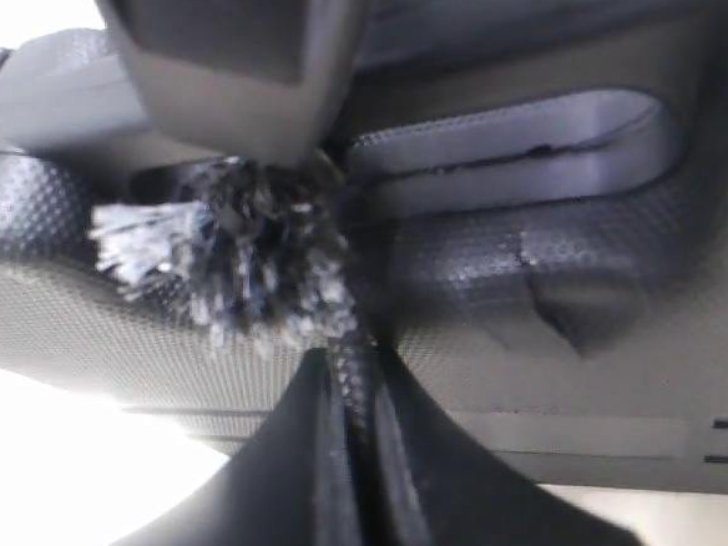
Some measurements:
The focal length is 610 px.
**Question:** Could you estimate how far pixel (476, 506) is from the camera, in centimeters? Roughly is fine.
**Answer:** 6 cm

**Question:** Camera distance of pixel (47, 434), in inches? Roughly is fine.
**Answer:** 14 in

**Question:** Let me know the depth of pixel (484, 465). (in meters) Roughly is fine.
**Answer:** 0.07 m

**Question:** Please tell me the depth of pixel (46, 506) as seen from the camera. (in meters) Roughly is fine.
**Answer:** 0.33 m

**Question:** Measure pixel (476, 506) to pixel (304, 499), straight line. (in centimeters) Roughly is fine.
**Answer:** 2 cm

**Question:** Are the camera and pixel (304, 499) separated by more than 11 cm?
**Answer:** no

